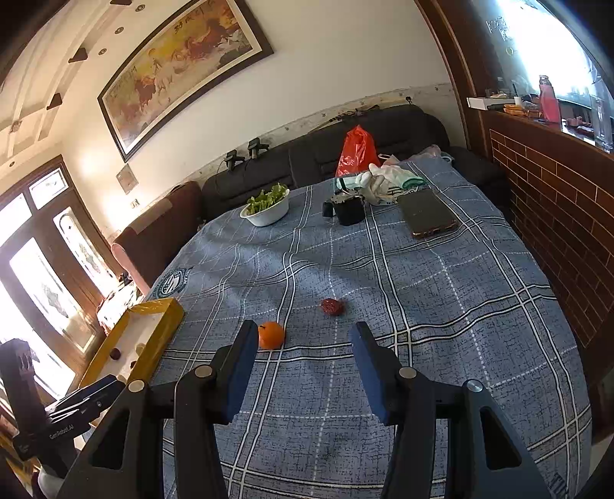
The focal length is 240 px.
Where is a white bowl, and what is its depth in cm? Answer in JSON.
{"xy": [269, 215], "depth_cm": 59.5}
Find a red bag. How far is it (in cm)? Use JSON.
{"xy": [359, 153], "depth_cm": 96.3}
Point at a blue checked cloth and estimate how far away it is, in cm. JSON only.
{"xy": [463, 304], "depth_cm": 21.0}
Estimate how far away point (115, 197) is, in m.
2.18
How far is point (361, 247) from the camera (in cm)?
38.4
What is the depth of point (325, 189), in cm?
65.5
